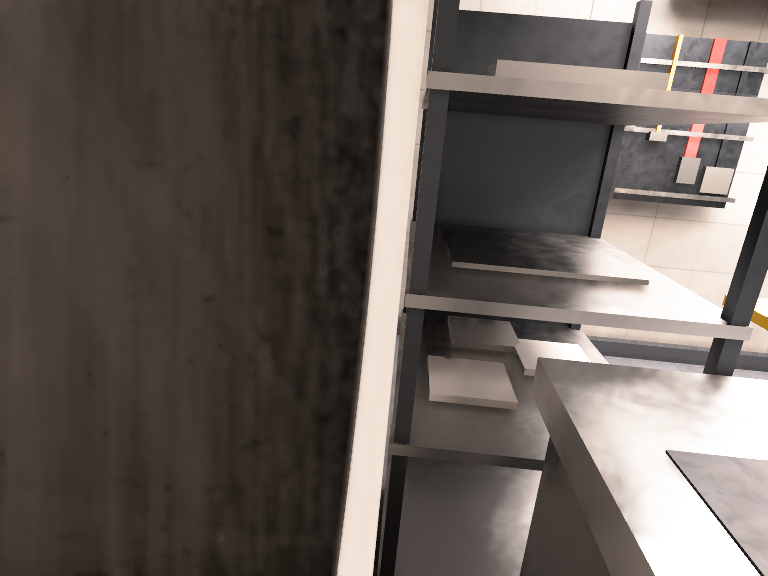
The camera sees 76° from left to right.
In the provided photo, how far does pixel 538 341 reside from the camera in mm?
1392

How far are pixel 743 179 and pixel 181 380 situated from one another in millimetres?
3518

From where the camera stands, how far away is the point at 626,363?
3089 millimetres

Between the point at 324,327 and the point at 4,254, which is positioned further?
the point at 324,327

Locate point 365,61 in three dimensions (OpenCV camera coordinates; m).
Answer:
(-0.023, -0.281, 0.611)

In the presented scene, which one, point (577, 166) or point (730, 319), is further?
point (577, 166)

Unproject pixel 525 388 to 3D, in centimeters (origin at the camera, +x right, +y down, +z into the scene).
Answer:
(33.9, 24.1, 118.1)

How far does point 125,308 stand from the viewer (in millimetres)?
129

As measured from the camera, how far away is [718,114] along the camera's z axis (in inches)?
29.88

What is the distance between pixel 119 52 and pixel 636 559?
0.563 meters

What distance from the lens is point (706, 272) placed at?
9.981 ft

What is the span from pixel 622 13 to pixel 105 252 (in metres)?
3.221

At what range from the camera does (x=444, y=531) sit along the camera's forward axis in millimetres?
1193

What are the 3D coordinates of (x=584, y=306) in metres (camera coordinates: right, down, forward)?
(0.347, 0.032, 0.852)

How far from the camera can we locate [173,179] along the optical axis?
14.8cm

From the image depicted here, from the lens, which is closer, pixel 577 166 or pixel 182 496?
pixel 182 496

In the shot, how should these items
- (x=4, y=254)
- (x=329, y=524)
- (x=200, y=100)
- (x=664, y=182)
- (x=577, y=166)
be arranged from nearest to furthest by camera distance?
1. (x=4, y=254)
2. (x=200, y=100)
3. (x=329, y=524)
4. (x=577, y=166)
5. (x=664, y=182)

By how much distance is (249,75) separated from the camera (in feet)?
0.672

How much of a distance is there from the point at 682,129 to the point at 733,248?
854 mm

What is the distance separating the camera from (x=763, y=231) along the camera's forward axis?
775 millimetres

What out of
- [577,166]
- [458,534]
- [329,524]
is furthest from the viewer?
[577,166]

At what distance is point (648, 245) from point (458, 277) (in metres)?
2.540

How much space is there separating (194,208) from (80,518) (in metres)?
0.095
